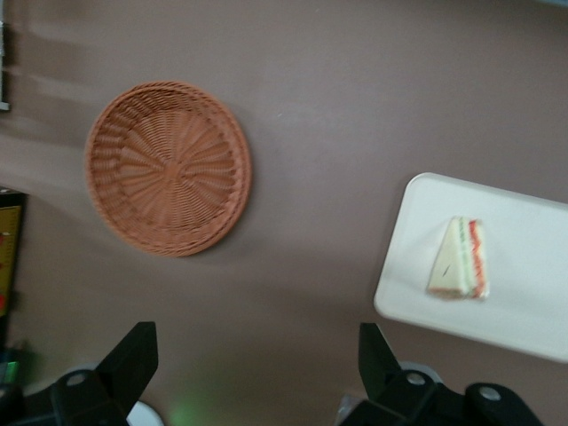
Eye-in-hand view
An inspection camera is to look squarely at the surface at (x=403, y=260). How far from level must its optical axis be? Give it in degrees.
About 89 deg
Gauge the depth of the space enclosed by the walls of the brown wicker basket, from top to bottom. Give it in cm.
About 4.1 centimeters
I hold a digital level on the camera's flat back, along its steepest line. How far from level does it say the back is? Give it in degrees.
About 9 deg
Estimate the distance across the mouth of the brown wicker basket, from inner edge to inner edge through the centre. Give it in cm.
About 27.5 centimeters
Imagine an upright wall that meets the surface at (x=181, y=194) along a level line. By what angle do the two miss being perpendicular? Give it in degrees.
About 2 deg
